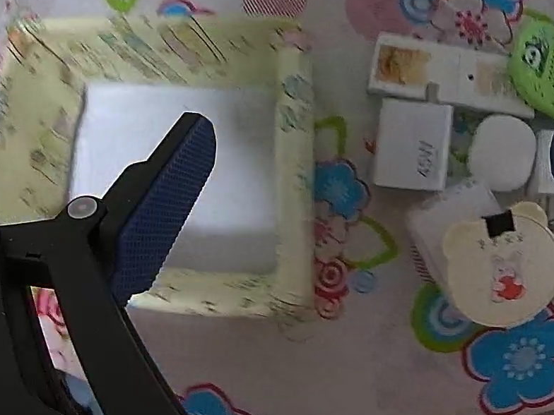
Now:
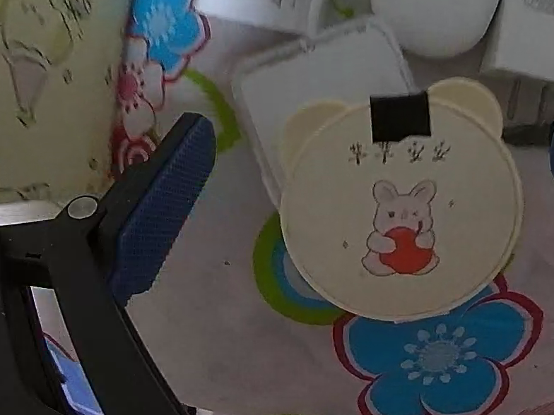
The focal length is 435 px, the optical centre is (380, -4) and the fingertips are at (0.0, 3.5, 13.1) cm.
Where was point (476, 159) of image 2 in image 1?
[538, 239]
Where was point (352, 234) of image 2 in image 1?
[483, 284]
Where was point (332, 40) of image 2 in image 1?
[455, 192]
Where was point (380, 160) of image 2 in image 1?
[492, 245]
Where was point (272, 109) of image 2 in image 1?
[431, 232]
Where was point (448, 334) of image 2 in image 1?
[527, 343]
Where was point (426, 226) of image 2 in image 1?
[518, 274]
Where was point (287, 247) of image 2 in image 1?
[450, 297]
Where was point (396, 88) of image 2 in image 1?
[493, 211]
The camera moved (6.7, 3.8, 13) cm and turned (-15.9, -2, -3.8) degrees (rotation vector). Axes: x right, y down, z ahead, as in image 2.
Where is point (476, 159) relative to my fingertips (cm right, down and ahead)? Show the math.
Same point in image 1: (538, 239)
Lens distortion: too large to triangulate
Estimated depth ≈ 12.3 cm
Right of the camera ≈ 2.9 cm
Down from the camera ≈ 5.0 cm
From the fingertips = (right, down, depth) − fingertips = (2.9, 5.0, 12.3) − (0.0, 3.5, 13.1) = (2.9, 1.5, -0.8) cm
If I closed now, would that point be between the fingertips? maybe
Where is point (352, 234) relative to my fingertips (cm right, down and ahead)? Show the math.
Same point in image 1: (483, 284)
Lens distortion: too large to triangulate
Estimated depth ≈ 11.6 cm
Right of the camera ≈ -0.8 cm
Down from the camera ≈ 7.1 cm
From the fingertips = (right, down, depth) − fingertips = (-0.8, 7.1, 11.6) − (0.0, 3.5, 13.1) = (-0.8, 3.6, -1.5) cm
If I closed now, would that point be between the fingertips? no
